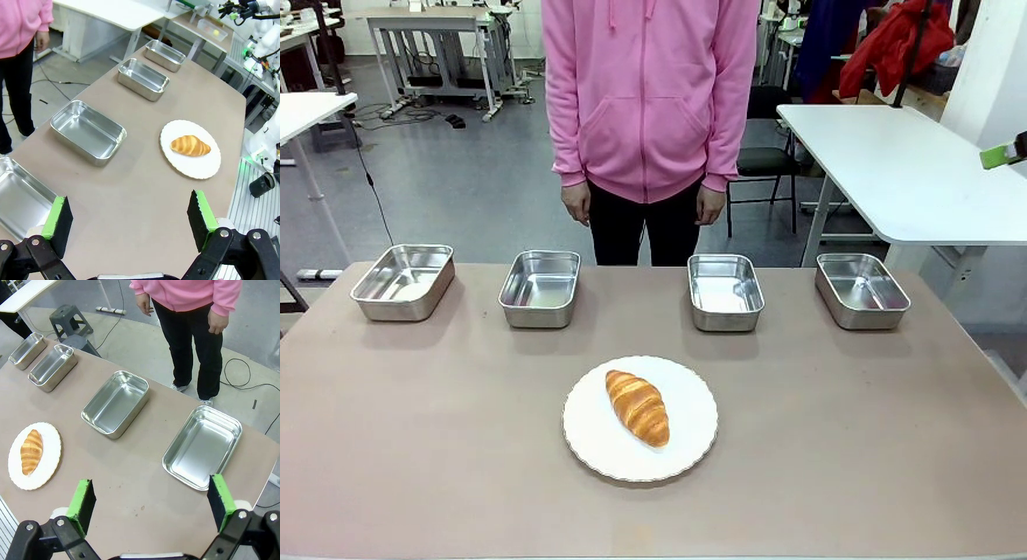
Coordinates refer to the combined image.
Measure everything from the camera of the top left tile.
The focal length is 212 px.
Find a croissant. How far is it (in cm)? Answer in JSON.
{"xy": [190, 145], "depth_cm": 61.1}
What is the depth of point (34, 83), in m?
1.903
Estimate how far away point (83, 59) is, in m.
2.221
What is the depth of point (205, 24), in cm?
152.1
